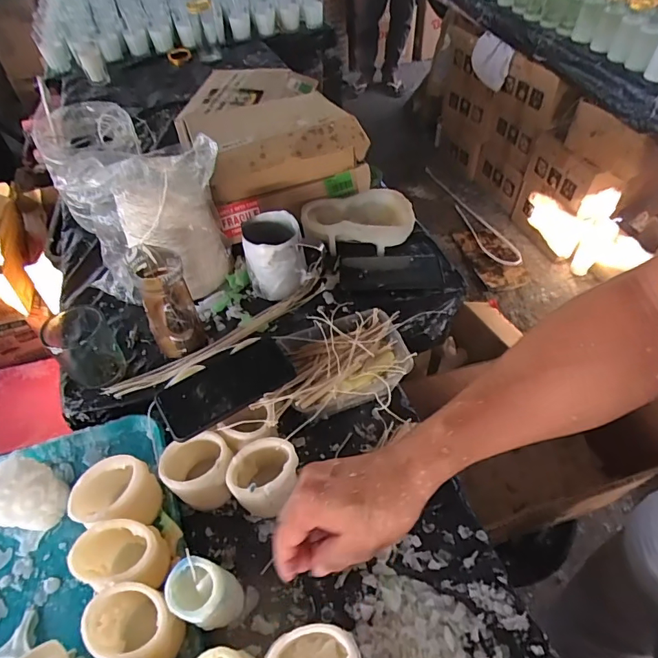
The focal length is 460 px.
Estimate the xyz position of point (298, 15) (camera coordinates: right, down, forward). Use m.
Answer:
(-0.093, -0.971, 1.408)

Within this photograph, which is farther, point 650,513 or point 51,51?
point 51,51

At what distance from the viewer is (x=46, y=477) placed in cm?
50.2

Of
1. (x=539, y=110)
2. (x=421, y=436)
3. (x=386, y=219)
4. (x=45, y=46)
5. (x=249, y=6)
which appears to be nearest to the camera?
(x=421, y=436)

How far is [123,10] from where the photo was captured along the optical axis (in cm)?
130.5

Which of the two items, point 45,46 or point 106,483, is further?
point 45,46

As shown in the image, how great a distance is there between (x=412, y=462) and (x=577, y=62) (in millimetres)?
1542

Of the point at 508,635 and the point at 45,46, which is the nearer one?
the point at 508,635

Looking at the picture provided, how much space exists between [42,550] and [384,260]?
59.7 cm

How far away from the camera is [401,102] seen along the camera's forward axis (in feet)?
8.381

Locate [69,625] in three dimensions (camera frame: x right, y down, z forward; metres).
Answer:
(-0.272, 0.311, 0.478)

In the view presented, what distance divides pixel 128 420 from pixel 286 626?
313 mm

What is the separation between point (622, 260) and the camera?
5.343 feet

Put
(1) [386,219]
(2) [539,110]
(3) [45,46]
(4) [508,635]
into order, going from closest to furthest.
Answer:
(4) [508,635] < (1) [386,219] < (3) [45,46] < (2) [539,110]

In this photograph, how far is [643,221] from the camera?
1714mm

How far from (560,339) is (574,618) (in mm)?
639

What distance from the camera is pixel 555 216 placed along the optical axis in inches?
66.41

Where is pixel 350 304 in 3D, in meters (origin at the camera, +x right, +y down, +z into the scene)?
(0.032, -0.037, 0.668)

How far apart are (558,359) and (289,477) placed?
0.304 metres

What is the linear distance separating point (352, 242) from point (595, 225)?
4.168 ft

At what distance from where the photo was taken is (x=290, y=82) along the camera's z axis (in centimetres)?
101.6

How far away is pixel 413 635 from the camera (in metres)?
0.455

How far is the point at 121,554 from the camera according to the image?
0.488m
